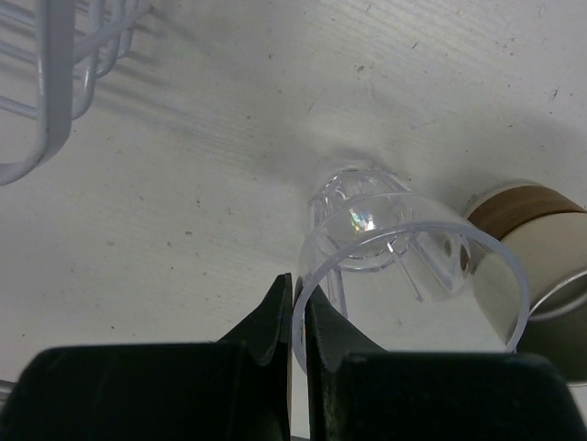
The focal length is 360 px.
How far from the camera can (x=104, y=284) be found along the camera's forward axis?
234 mm

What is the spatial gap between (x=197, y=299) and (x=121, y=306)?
53 mm

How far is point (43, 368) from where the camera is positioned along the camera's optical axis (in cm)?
3.3

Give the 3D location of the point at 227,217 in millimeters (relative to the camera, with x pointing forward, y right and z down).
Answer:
(211, -43, -5)

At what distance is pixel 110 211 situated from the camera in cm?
20.7

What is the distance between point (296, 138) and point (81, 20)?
11.0cm

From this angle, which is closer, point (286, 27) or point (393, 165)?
point (286, 27)

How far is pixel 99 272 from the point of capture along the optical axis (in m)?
0.23

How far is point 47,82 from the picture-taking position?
6.8cm

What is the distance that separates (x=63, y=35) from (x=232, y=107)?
0.381 ft

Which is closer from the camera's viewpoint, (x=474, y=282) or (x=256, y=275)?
(x=474, y=282)

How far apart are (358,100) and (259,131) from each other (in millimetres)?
52

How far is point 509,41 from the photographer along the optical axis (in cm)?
16.8

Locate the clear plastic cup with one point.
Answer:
(404, 258)

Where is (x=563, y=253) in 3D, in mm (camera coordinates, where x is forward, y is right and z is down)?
(145, 107, 11)

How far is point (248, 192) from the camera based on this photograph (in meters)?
0.20

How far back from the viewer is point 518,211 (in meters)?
0.18
